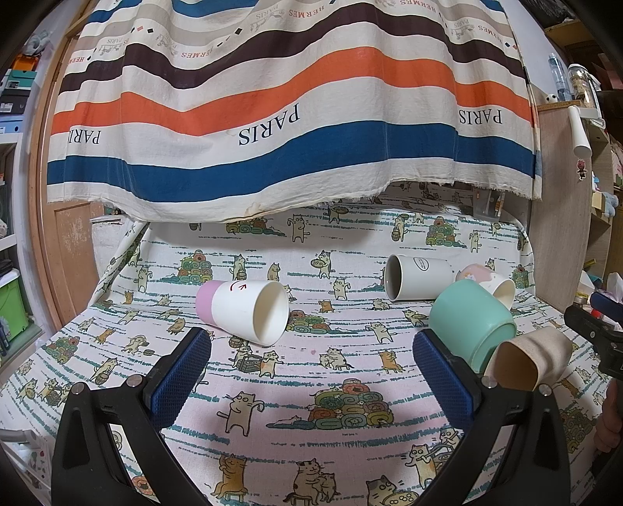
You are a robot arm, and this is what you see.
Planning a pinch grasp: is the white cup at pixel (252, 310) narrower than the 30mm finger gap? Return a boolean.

false

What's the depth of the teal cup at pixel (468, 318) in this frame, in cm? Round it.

The teal cup at pixel (468, 318) sits about 21cm away.

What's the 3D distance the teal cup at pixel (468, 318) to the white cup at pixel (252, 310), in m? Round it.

Straight line: 0.23m.

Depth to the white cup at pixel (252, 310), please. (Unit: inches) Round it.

That's 9in.

